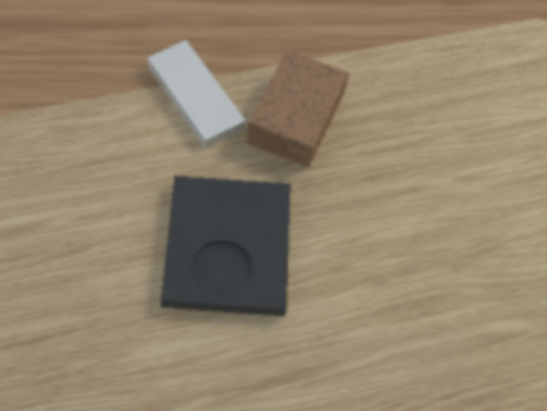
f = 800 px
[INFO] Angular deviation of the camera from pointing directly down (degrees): 29°
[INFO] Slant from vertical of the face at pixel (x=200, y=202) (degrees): 90°
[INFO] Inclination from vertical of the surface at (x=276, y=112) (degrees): 90°
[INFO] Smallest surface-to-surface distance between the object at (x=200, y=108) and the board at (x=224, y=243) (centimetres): 3.2 cm
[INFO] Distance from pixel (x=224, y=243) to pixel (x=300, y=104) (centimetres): 11.9 cm
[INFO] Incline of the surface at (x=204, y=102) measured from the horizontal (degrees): 0°
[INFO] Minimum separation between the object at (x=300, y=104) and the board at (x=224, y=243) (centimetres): 2.5 cm
